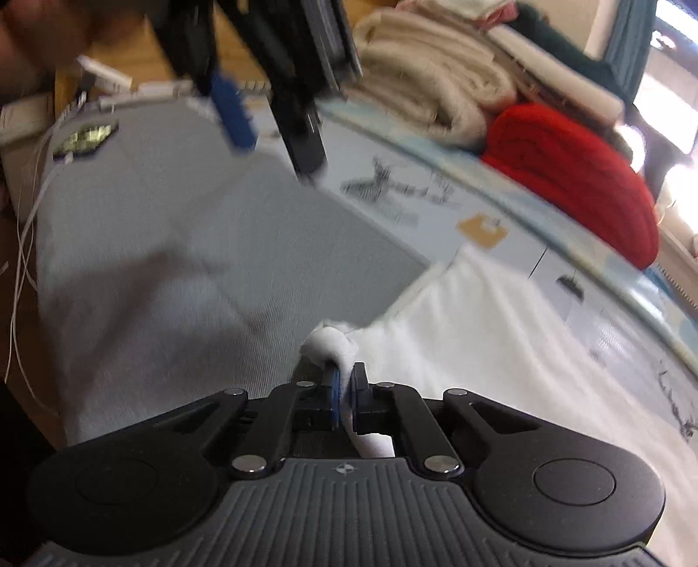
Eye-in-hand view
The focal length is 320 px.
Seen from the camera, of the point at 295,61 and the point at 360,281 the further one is the point at 360,281.
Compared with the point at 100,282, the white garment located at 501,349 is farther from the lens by 42 millimeters.
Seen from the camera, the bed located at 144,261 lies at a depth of 235 millimeters.
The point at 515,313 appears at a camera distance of 275 millimeters.
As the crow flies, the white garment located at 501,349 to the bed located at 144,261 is 305 millimeters.
